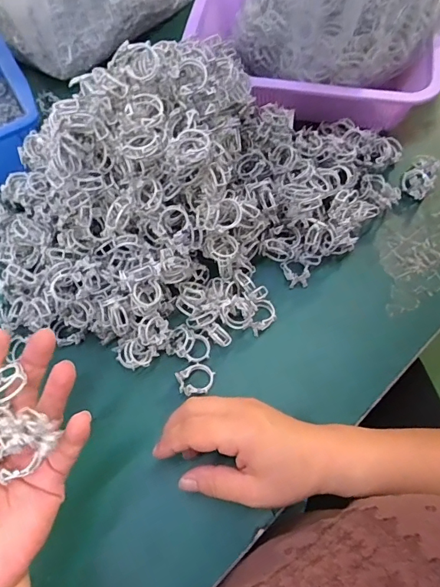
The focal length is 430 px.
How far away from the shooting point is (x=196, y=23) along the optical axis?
46.0 cm

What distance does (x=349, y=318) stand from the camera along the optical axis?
0.40 m

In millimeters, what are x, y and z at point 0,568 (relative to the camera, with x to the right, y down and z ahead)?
(-122, 153, 247)

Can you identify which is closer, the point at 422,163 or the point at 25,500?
the point at 25,500

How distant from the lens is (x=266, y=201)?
379mm

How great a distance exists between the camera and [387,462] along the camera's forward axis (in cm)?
31.3

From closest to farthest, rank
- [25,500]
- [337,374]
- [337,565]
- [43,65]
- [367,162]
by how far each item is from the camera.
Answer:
1. [337,565]
2. [25,500]
3. [337,374]
4. [367,162]
5. [43,65]

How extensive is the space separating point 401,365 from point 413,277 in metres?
0.09

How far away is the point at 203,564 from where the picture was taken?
1.073ft

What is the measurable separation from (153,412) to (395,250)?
10.83 inches

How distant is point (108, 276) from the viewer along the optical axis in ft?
1.23

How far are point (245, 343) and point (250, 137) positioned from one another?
0.20m

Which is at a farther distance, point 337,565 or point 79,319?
point 79,319

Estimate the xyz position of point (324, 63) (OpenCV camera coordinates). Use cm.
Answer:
(10.0, -21.9, 40.3)

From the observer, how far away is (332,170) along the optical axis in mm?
409

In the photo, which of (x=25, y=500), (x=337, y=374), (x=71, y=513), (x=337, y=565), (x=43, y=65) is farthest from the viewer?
(x=43, y=65)

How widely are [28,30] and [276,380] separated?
1.516 ft

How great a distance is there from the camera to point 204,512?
33.8 centimetres

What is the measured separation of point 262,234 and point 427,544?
262 millimetres

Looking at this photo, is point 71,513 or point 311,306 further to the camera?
point 311,306

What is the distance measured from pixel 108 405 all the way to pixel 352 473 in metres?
0.20

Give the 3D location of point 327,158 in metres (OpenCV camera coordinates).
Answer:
(0.105, -0.132, 0.415)

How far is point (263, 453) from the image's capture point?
288 millimetres
